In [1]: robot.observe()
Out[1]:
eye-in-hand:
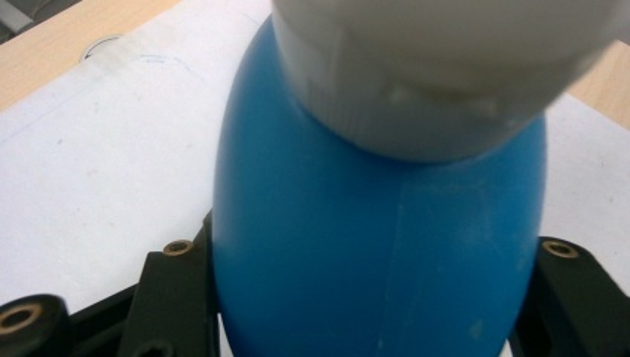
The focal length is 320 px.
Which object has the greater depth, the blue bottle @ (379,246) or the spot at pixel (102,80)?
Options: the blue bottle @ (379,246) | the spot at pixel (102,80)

the spot at pixel (102,80)

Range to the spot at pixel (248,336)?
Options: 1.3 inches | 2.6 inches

2.6 inches

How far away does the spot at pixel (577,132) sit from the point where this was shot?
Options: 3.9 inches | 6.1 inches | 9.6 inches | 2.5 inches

9.6 inches

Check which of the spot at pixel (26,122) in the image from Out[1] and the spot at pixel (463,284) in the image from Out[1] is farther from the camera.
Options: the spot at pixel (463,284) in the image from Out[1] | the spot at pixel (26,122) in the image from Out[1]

the spot at pixel (26,122) in the image from Out[1]

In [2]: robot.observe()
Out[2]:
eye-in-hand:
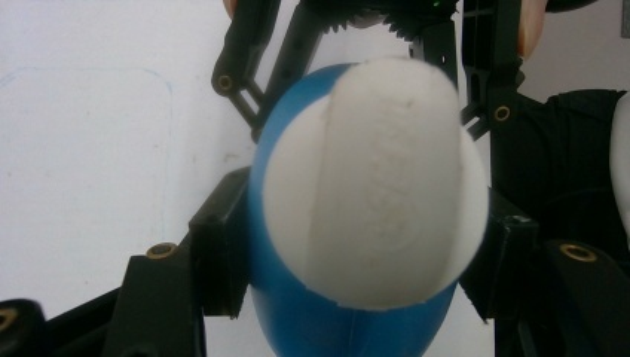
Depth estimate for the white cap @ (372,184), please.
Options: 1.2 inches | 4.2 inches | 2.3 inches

2.3 inches

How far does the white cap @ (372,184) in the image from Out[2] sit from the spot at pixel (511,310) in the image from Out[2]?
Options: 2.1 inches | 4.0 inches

2.1 inches

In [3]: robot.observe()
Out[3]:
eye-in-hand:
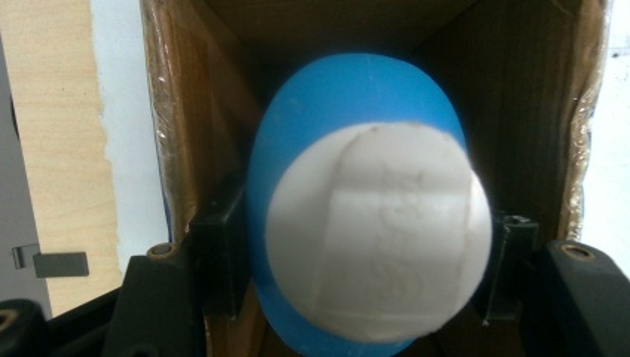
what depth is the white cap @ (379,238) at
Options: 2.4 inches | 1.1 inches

2.4 inches

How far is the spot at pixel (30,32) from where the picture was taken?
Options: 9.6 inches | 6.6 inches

9.6 inches

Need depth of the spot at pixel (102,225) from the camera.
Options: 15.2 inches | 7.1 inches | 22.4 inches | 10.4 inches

10.4 inches

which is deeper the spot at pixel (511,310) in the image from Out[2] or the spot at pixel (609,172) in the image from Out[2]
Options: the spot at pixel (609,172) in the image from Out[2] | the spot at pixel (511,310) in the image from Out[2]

the spot at pixel (609,172) in the image from Out[2]

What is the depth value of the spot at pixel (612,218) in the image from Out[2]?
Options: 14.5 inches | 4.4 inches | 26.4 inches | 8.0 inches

14.5 inches

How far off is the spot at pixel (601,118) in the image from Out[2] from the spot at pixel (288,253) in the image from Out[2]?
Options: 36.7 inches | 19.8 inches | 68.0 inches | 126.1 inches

19.8 inches

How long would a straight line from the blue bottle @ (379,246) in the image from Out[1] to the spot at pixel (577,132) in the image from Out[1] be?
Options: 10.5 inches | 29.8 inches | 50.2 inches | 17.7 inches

10.5 inches

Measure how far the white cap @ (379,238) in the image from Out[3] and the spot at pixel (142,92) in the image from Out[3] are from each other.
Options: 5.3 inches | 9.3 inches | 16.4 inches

9.3 inches

